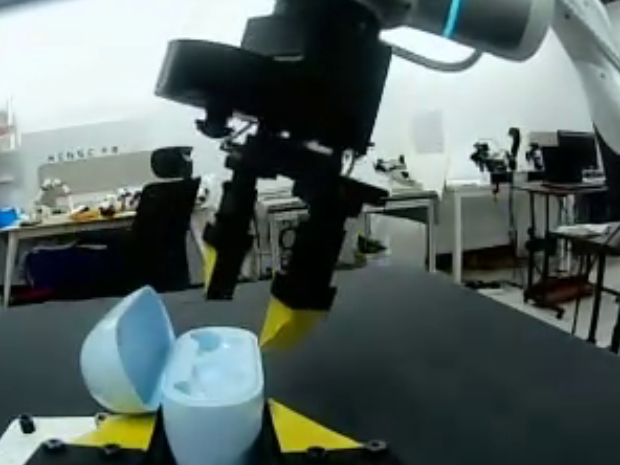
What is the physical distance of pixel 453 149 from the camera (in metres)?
3.285

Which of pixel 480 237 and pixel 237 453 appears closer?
pixel 237 453

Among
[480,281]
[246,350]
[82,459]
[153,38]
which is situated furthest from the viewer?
[480,281]

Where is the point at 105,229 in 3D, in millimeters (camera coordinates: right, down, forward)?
(-1201, -21, 2421)

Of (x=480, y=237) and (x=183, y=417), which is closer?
(x=183, y=417)

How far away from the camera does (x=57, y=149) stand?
8.790ft

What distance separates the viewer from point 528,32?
9.86 inches

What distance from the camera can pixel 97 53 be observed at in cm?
270.3

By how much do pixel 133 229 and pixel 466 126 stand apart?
2622 millimetres

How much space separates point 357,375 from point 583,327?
245.3 cm

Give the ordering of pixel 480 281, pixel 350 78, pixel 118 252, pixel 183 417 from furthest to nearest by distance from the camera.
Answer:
1. pixel 480 281
2. pixel 118 252
3. pixel 350 78
4. pixel 183 417

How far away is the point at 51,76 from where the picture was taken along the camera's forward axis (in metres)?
2.630

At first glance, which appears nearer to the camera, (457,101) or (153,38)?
(153,38)

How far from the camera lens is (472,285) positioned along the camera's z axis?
3.186 m

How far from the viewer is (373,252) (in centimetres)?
310.2

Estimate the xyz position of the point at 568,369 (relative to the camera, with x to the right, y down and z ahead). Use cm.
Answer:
(23.4, 11.5, 32.9)

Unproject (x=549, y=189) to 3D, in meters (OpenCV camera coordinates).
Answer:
(1.407, -0.245, 2.292)

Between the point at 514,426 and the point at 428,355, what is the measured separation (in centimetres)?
13.8

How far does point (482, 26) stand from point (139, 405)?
0.291 metres

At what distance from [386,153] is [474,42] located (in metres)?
2.957

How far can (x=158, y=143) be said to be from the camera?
2.855 m

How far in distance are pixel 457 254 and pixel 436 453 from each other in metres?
2.967

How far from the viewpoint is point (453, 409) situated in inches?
11.73
